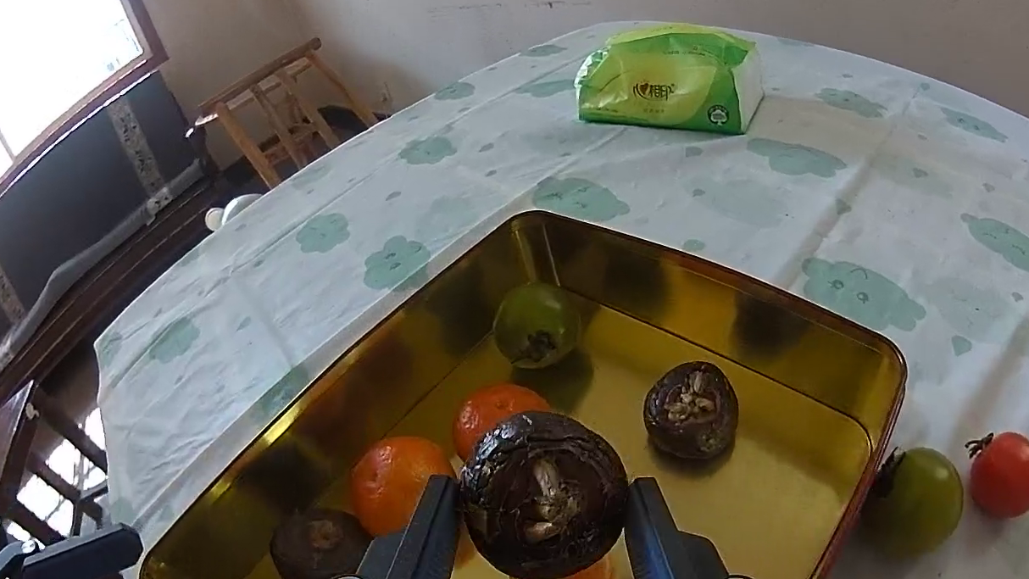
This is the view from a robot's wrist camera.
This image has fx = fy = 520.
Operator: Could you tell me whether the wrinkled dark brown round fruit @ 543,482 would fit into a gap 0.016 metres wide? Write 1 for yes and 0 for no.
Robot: 0
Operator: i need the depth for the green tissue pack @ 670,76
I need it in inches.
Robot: 13.0 inches.
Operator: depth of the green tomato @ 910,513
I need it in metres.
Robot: 0.121 metres.
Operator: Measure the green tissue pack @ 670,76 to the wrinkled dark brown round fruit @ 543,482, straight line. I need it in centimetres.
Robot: 33.3 centimetres.
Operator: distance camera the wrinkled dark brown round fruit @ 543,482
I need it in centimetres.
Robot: 10.4 centimetres.
